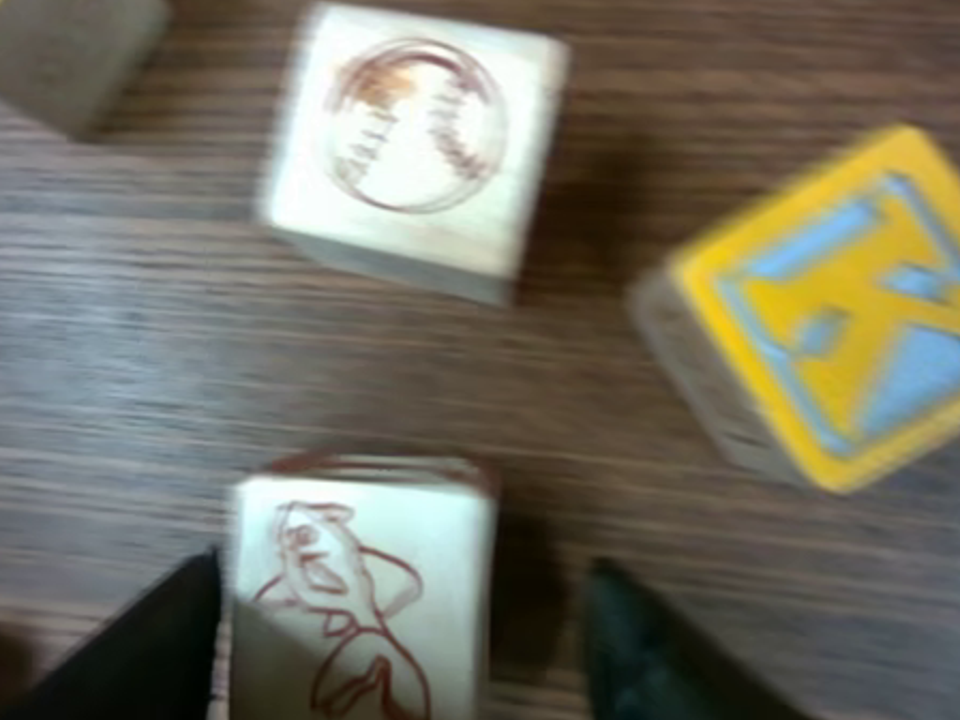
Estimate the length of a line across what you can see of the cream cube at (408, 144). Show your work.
True span ≈ 3.2 cm
Edges: (286, 117), (541, 175)
Span in pixels = √((541 - 286)² + (175 - 117)²) = 262 px
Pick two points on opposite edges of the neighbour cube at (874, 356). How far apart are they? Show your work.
True span ≈ 3.1 cm
Edges: (779, 193), (929, 448)
Span in pixels = √((929 - 779)² + (448 - 193)²) = 296 px
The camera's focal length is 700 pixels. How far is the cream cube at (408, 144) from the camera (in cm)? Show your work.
Depth = focal length × true span / span in pixels = 700 × 3.2 / 262 = 8.5 cm
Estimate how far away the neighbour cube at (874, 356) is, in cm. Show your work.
Depth = focal length × true span / span in pixels = 700 × 3.1 / 296 = 7.3 cm
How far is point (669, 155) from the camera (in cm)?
10.7
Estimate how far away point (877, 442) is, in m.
0.07
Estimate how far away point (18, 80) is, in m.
0.10
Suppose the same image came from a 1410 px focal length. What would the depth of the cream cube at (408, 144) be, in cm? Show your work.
Depth = focal length × true span / span in pixels = 1410 × 3.2 / 262 = 17.2 cm
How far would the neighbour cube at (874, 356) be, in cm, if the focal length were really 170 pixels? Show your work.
Depth = focal length × true span / span in pixels = 170 × 3.1 / 296 = 1.8 cm
